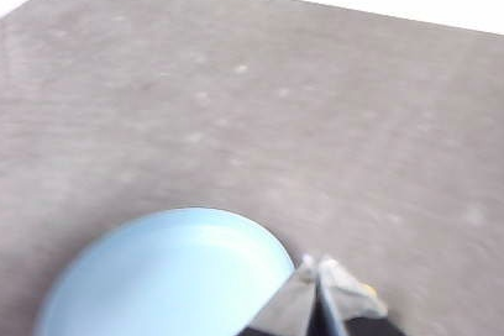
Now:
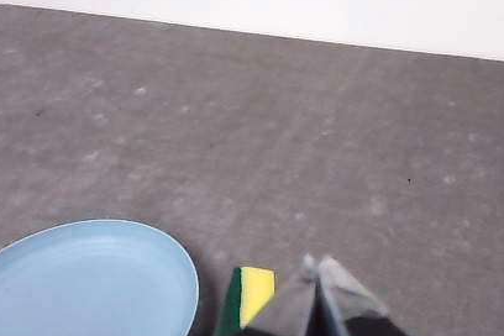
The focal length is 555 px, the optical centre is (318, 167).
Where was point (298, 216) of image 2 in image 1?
[394, 219]
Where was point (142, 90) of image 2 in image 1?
[243, 69]
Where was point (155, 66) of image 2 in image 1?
[255, 42]
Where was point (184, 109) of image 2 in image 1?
[283, 92]
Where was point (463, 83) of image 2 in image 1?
out of view
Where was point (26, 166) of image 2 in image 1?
[135, 143]
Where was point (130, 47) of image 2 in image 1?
[231, 20]
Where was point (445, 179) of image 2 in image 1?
out of view
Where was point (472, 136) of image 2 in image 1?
out of view
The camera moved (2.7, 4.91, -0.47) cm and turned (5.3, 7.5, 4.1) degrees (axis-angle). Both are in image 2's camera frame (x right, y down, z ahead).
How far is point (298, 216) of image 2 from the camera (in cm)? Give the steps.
Same point in image 1: (394, 219)
Lens distortion: small
Without the rotation = (394, 219) rotated by (-5.3, -7.5, -4.1) degrees = (327, 268)
Shift in y = 268 − 216 = 52 px
Pixels from centre = 268 − 167 = 101 px
Depth = (focal length × move down − pixels from centre × move ahead) ÷ shift = (555 × 4.91 − 101 × (-0.47)) ÷ 52 = (2725.05 − (-47.47)) ÷ 52 = 2772.52 ÷ 52 = 53.3 cm
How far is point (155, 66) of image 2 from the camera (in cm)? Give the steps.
Same point in image 1: (255, 42)
Lens distortion: small
Without the rotation = (255, 42) rotated by (-5.3, -7.5, -4.1) degrees = (174, 100)
Shift in y = 100 − 66 = 34 px
Pixels from centre = 100 − 167 = -67 px
Depth = (focal length × move down − pixels from centre × move ahead) ÷ shift = (555 × 4.91 − (-67) × (-0.47)) ÷ 34 = (2725.05 − 31.49) ÷ 34 = 2693.56 ÷ 34 = 79.2 cm
